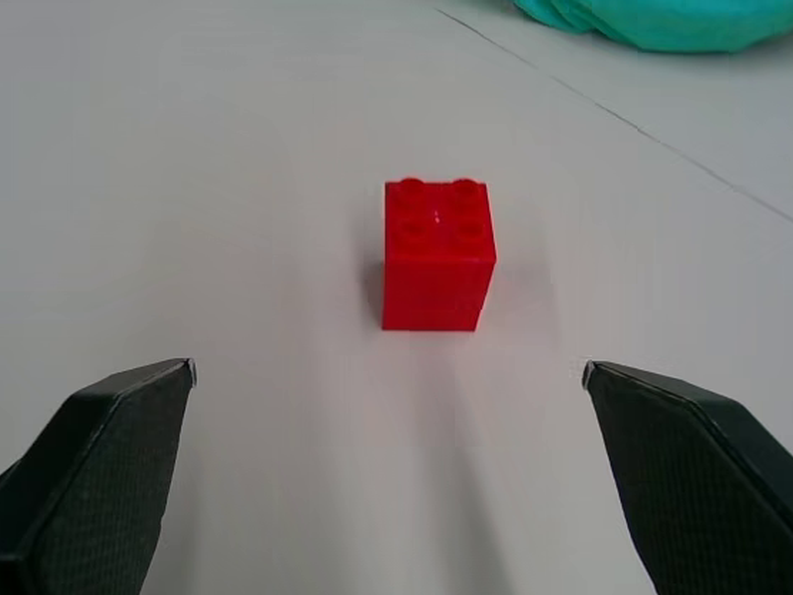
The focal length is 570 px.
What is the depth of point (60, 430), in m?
0.066
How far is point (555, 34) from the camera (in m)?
0.293
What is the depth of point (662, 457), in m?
0.076
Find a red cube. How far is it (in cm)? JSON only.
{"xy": [438, 254], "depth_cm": 15.7}
